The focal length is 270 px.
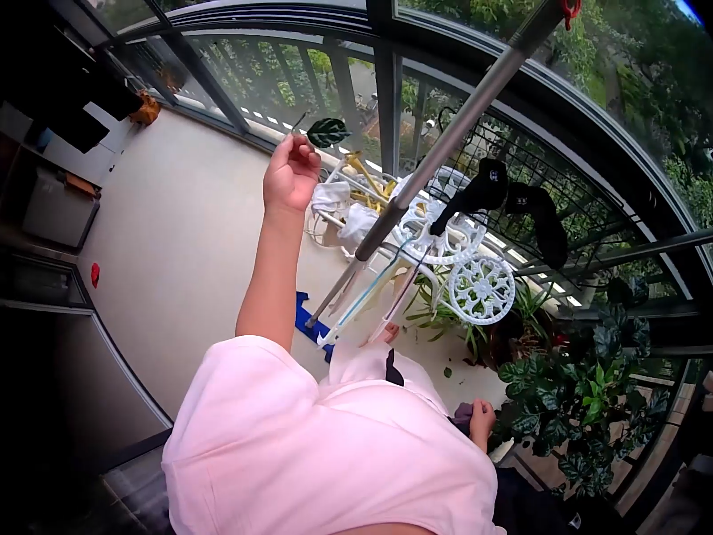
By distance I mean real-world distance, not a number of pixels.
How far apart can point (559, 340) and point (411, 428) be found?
0.892m

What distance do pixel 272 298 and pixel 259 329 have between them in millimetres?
50

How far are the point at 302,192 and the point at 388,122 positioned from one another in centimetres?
44.4

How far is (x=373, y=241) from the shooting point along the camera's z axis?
0.556 meters

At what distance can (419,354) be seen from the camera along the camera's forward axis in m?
1.266

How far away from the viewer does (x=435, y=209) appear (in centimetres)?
53.7

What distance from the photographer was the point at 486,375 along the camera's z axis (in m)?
1.118

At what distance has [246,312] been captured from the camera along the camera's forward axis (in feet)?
1.165

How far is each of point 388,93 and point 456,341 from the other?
1081 mm

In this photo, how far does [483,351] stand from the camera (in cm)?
103.6

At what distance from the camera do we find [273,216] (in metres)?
0.340

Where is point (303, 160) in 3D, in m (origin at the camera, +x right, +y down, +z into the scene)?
(-0.076, -0.152, 0.365)

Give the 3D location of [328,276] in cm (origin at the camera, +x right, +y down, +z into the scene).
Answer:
(-14.3, 4.7, 140.1)

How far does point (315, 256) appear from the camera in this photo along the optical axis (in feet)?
4.532

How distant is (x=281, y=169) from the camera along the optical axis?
1.073 ft

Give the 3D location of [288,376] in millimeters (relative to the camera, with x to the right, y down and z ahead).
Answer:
(-64, 102, 239)
